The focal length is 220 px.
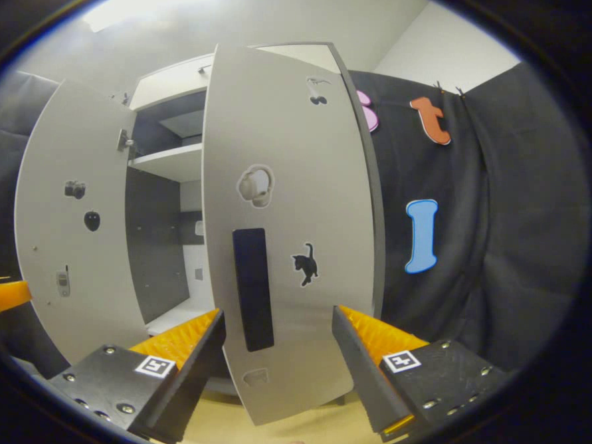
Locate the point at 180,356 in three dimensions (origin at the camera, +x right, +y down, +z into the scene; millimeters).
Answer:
(-55, 76, 74)

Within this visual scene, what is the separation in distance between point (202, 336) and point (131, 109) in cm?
54.1

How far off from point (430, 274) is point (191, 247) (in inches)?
36.84

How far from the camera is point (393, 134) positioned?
0.739m

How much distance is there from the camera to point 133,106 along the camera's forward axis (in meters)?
0.323

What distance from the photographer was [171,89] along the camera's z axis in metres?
0.344

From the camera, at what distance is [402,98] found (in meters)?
0.741

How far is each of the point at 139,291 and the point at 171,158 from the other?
0.349m

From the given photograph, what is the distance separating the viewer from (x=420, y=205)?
74.6 centimetres

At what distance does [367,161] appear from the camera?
0.341 m

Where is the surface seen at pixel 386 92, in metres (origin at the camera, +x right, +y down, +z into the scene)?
(0.431, -0.662, 0.743)

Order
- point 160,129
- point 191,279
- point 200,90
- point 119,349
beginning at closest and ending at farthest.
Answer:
point 119,349, point 200,90, point 160,129, point 191,279

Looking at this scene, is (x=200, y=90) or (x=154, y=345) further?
(x=200, y=90)

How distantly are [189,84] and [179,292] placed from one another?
0.661 metres

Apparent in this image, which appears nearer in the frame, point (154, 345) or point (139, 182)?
point (154, 345)

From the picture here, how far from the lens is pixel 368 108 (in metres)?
0.738

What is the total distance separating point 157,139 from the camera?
1.476 ft
